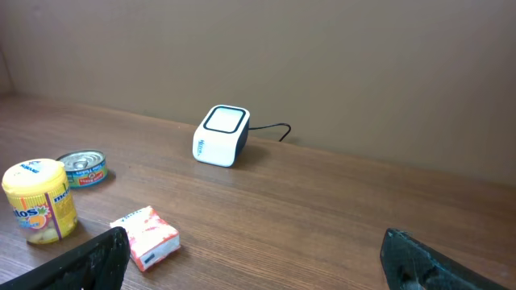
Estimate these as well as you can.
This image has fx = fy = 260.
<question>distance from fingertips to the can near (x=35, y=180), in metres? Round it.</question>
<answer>0.32 m</answer>
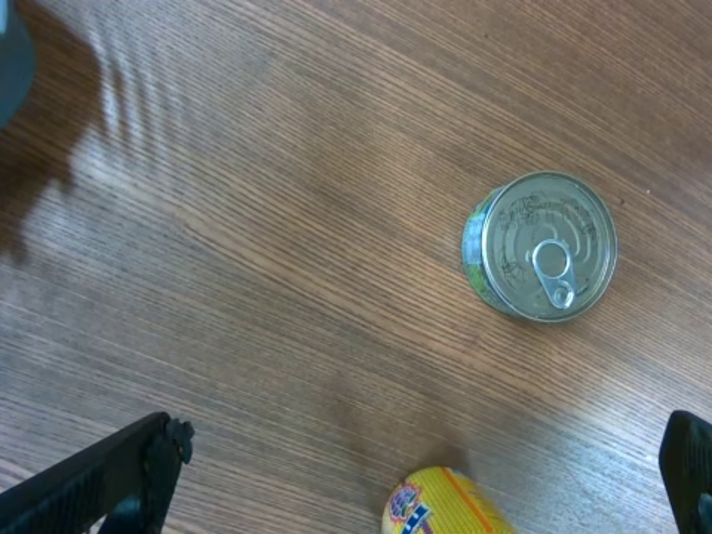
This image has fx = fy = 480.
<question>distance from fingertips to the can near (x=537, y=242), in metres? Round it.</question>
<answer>0.17 m</answer>
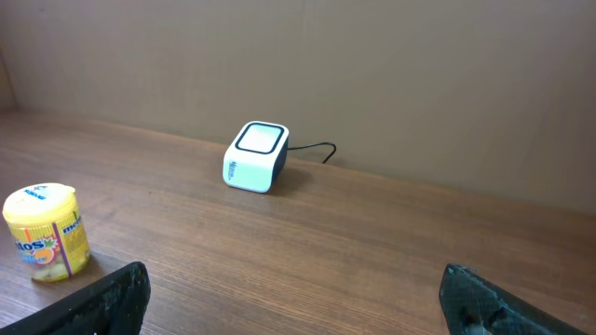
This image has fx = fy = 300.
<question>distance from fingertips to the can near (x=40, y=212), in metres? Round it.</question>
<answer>0.31 m</answer>
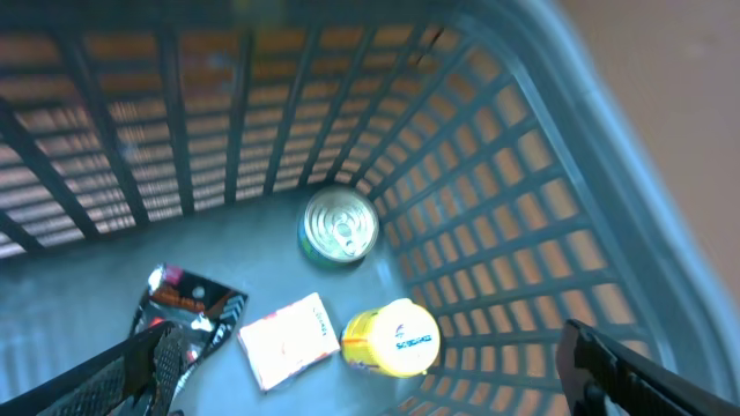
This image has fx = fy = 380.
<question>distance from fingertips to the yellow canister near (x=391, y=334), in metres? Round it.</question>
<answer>0.21 m</answer>
